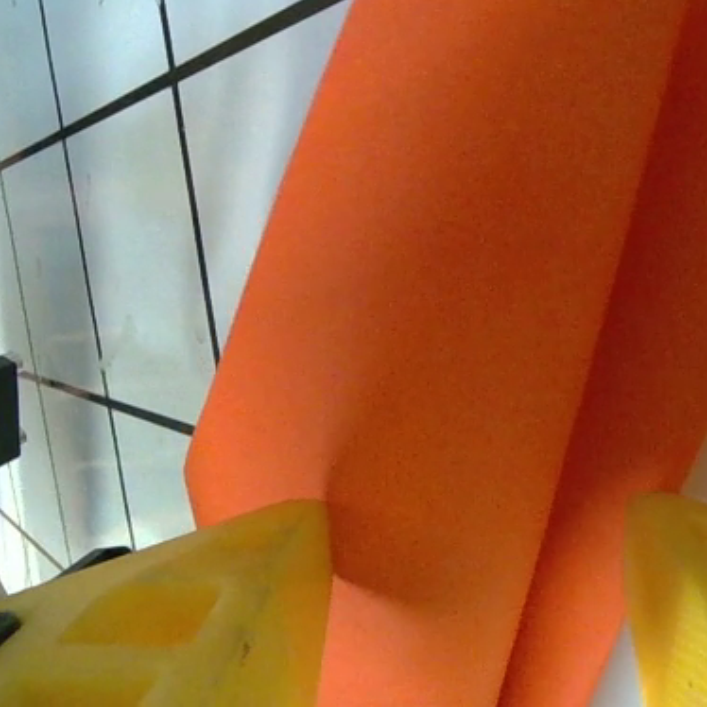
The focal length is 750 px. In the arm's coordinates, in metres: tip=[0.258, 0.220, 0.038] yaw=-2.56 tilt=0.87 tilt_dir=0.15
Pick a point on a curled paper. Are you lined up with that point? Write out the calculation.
Curled paper: at (477, 218)
Going straight down, the gripper lands at: (473, 536)
Offset right in the image ≈ 0.009 m
Offset up in the image ≈ 0.041 m
Image right, in the arm's axes = (cos(yaw), sin(yaw)) = (cos(-2.56), sin(-2.56)) = (-0.836, -0.549)
Image up, in the arm's axes = (-sin(yaw), cos(yaw)) = (0.549, -0.836)
Move = offset right · image right + offset up · image up = 0.009 · (-0.836, -0.549) + 0.041 · (0.549, -0.836) = (0.015, -0.039) m
New position = tip + move = (0.258, 0.220) + (0.015, -0.039) = (0.273, 0.181) m
Distance to move = √(0.015² + (-0.039)²) = 0.042 m
Lined up (within 0.02 m)? 0.042 ≥ 0.02, so no
